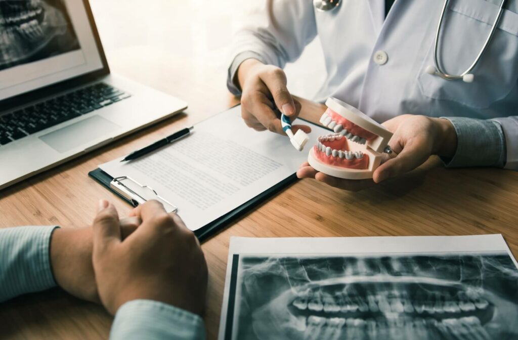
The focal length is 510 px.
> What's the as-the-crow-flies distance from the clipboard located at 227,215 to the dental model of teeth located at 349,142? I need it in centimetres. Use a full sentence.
From the clipboard located at 227,215 to the dental model of teeth located at 349,142 it is 17.9 centimetres.
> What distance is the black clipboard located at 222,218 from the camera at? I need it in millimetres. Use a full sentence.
The distance between the lens and the black clipboard located at 222,218 is 612 millimetres.
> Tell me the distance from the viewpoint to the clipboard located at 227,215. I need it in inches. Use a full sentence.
From the viewpoint of this photo, the clipboard located at 227,215 is 24.3 inches away.
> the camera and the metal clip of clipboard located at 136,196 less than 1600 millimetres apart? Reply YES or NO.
YES.
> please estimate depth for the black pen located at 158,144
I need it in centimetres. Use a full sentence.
The estimated depth of the black pen located at 158,144 from the camera is 73.8 centimetres.
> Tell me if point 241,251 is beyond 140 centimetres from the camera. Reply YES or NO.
NO.
